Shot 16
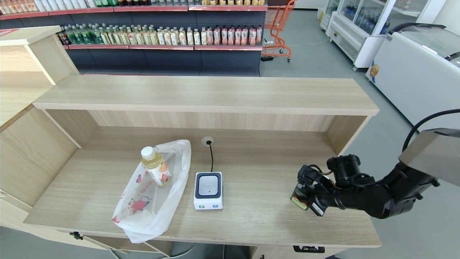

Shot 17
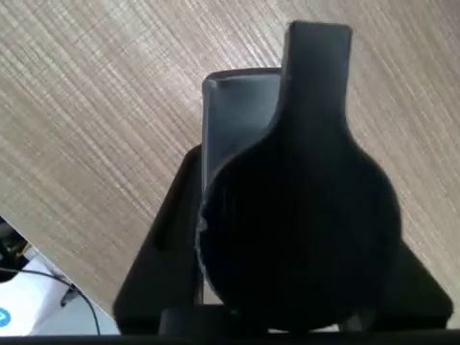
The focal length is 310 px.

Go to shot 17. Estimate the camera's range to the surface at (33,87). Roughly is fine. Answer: ~15cm
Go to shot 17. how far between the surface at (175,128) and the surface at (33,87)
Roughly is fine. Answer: ~7cm
